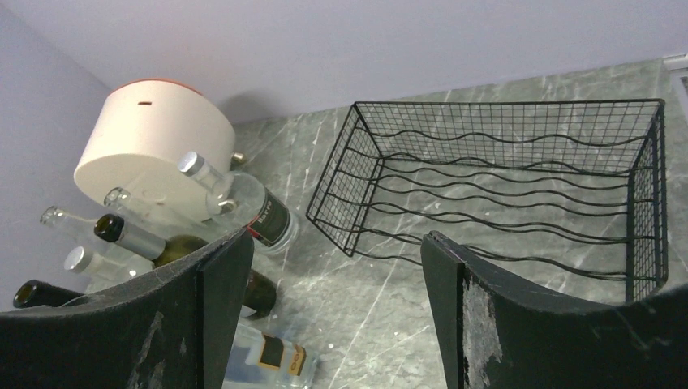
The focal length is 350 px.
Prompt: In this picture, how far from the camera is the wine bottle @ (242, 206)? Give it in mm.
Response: The wine bottle @ (242, 206) lies at roughly 533 millimetres from the camera.

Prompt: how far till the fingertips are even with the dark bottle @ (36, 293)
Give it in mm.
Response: In the pointing direction, the distance still to close between the jaws and the dark bottle @ (36, 293) is 67 millimetres.

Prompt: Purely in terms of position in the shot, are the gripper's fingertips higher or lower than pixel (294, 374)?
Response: In the shot, the gripper's fingertips appear higher than pixel (294, 374).

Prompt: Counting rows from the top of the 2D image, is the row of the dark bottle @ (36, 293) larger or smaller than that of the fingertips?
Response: The row number is larger for the dark bottle @ (36, 293).

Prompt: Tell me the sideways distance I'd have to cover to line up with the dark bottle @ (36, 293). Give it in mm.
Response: I need to move sideways to line up with the dark bottle @ (36, 293), and the move is 314 millimetres left.

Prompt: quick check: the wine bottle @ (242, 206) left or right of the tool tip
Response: To bring the tool in line with the wine bottle @ (242, 206), nudge it left.

